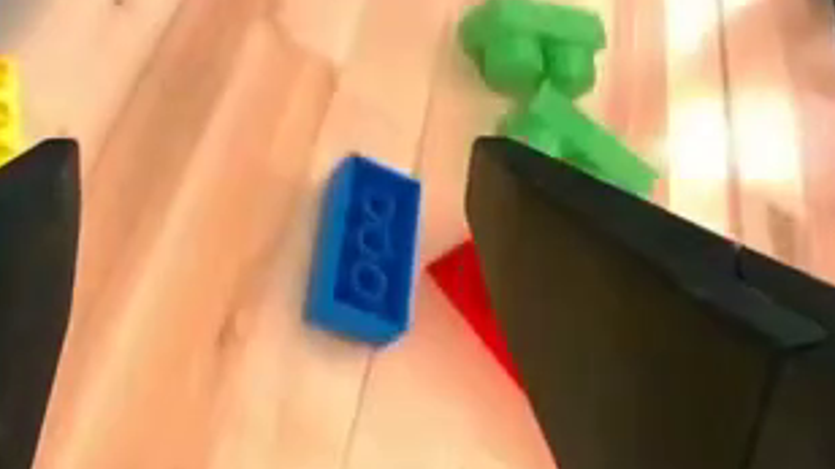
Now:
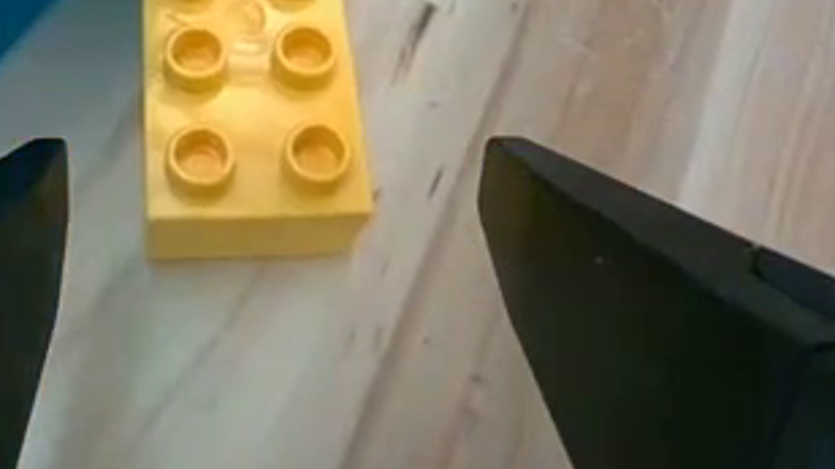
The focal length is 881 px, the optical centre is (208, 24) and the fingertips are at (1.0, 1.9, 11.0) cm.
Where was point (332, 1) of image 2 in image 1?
[14, 130]
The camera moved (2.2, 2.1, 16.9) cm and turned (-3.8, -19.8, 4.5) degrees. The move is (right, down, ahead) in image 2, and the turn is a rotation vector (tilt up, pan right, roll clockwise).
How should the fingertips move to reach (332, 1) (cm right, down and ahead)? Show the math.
Same point in image 1: (14, 130)
Lens distortion: small
Corrected for the turn = (14, 130) rotated by (3.8, 19.8, -4.5) degrees = (329, 72)
Shift in y = 72 - 1 = 71 px
Pixels from centre = 72 - 24 = 48 px
Depth = (focal length * move down - pixels from centre * move ahead) / shift = (881 * 2.1 - 48 * 16.9) / 71 = (1850.1 - 811.2) / 71 = 1038.9 / 71 = 14.6 cm
Right of the camera = (x - centre x) * depth / focal length = (332 - 208) * 14.6 / 881 = 2.1 cm
Down from the camera = (y - centre y) * depth / focal length = (1 - 24) * 14.6 / 881 = -0.4 cm
Offset = (right, down, depth) - fingertips = (2.1, -0.4, 14.6) - (1.0, 1.9, 11.0) = (1.1, -2.3, 3.6) cm
Between the fingers? no
